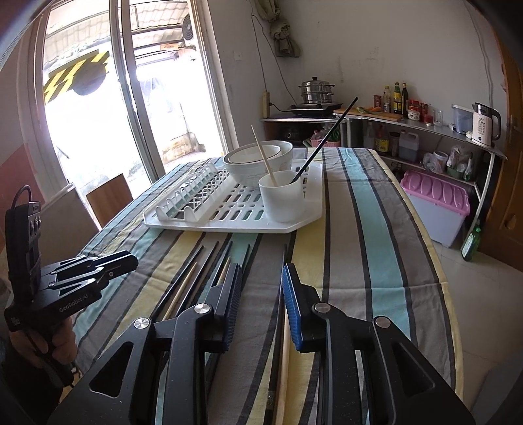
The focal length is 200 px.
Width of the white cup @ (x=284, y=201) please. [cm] Approximately 6.3 centimetres.
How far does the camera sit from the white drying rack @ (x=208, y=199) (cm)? About 40.6 centimetres from the camera.
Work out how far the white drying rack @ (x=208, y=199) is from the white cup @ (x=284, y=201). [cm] They're about 18.2 centimetres apart.
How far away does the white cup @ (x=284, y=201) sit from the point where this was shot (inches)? I'd estimate 11.6 inches.
